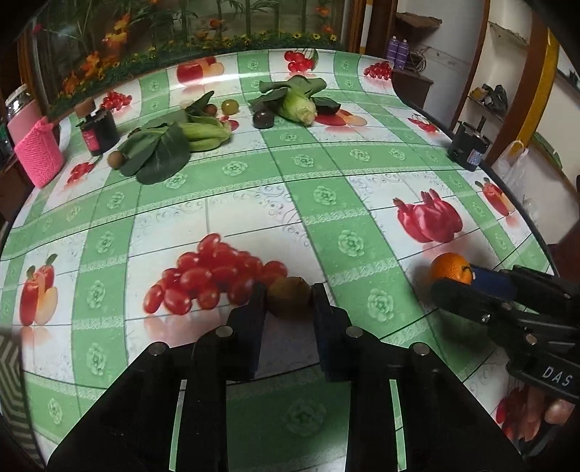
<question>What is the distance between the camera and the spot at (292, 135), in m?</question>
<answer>0.246 m</answer>
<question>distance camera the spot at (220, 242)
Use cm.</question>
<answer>15.1 cm</answer>
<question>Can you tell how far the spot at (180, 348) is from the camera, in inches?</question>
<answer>2.8 in</answer>
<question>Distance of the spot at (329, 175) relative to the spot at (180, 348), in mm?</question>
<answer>184 mm</answer>
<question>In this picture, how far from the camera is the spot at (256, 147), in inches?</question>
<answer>8.9 in</answer>
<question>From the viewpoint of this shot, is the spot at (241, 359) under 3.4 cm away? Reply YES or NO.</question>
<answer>NO</answer>
